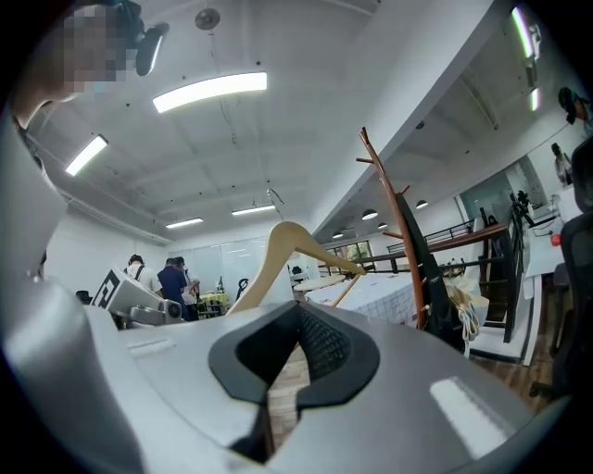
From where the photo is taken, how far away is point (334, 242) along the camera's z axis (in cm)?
650.9

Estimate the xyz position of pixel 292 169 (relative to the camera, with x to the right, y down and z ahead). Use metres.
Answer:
(-0.192, -1.768, 3.656)

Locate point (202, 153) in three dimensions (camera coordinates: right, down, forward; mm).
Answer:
(-2068, -1729, 2402)

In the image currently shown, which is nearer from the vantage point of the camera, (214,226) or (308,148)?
(308,148)

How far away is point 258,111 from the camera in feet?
6.305

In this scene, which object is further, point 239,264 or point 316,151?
point 239,264

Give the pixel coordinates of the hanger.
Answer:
[283,245]

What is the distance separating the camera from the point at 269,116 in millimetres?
2057

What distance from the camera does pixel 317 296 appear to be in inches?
60.03

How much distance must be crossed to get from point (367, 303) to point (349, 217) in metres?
5.552

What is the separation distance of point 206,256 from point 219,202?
1.847m

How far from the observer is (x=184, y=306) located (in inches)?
59.22

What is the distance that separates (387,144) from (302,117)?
1.780 meters

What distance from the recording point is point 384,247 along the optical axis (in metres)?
6.292

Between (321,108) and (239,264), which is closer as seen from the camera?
(321,108)

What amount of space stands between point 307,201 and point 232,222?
9.137 feet

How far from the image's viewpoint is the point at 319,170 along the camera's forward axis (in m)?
3.359

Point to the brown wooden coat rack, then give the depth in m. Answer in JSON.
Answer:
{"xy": [406, 240], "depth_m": 0.495}

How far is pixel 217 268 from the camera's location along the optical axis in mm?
4025
